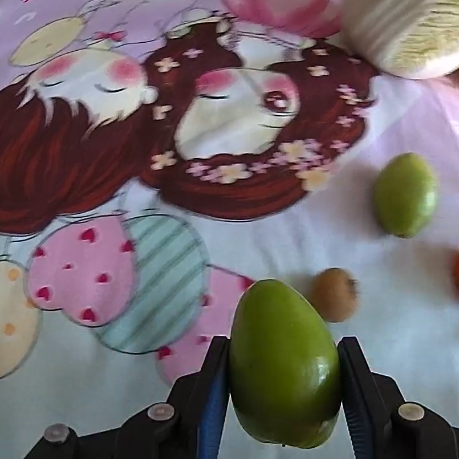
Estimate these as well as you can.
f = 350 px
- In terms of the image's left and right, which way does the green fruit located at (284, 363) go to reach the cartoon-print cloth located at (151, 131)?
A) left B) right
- A
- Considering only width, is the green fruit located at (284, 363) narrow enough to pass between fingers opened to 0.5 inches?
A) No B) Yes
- A
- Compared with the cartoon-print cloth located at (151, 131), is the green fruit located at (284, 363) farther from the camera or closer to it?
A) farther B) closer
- B
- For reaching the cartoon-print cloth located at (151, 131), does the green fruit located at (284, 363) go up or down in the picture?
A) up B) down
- A
